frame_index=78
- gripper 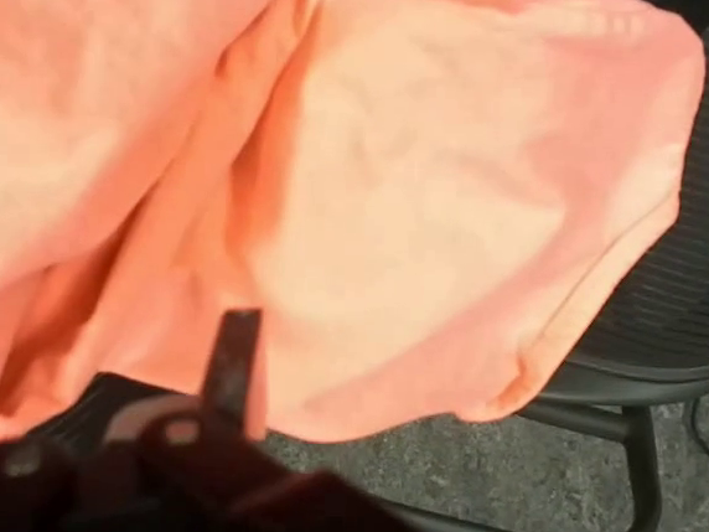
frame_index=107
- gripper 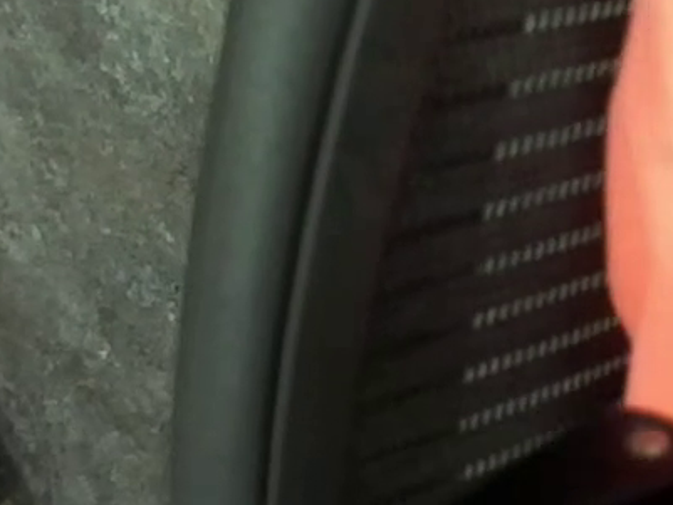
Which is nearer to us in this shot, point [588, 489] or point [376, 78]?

point [588, 489]

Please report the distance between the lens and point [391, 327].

0.182 m

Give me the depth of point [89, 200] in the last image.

1.528 m

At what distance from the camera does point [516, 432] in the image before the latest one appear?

1.522 m

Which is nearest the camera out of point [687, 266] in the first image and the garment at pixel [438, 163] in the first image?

the garment at pixel [438, 163] in the first image

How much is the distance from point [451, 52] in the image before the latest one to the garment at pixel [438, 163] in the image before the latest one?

0.039 m

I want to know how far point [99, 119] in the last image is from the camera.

1.470 m

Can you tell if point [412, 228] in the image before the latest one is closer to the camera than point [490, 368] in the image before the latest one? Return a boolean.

true

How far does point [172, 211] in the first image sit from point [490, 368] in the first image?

0.157 m

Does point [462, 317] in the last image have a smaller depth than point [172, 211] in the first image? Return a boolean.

true

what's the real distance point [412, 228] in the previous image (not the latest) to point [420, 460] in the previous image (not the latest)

1.320 m

